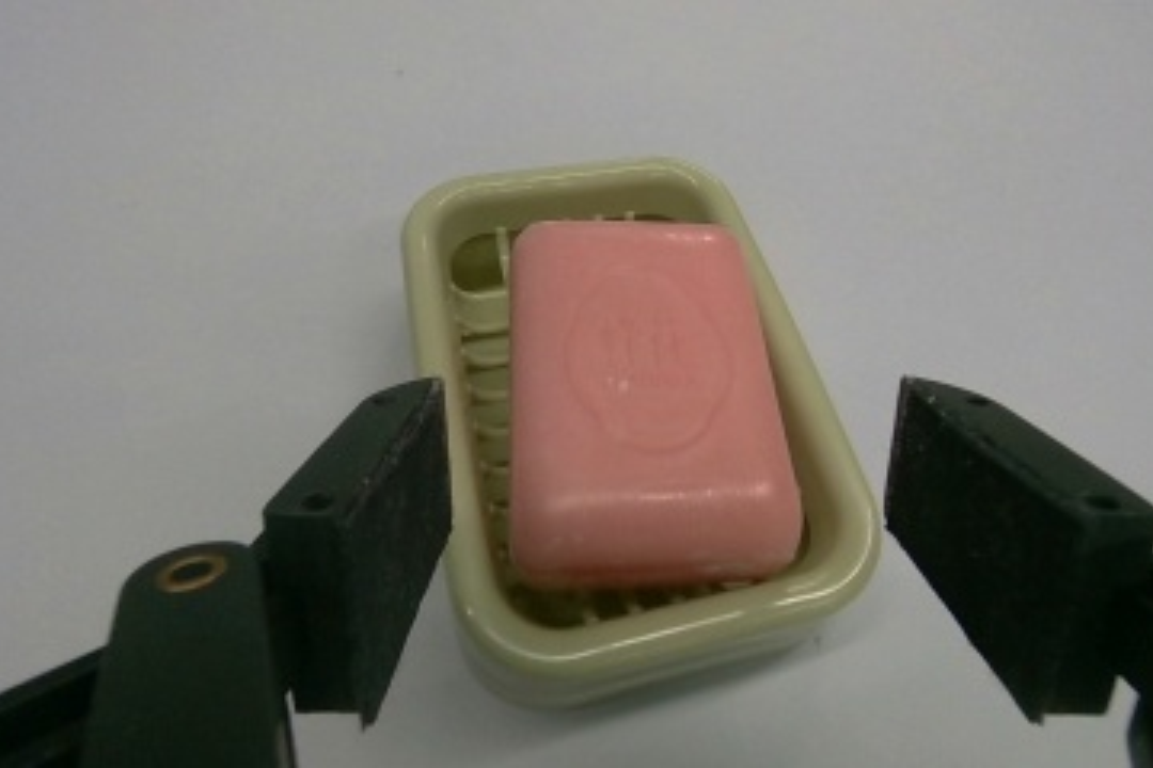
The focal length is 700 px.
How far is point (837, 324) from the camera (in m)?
0.202
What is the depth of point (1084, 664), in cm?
7.0
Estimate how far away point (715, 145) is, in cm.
23.8
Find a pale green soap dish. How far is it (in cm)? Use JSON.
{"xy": [565, 648], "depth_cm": 12.1}
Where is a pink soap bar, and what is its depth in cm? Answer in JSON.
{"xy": [654, 488], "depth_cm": 12.3}
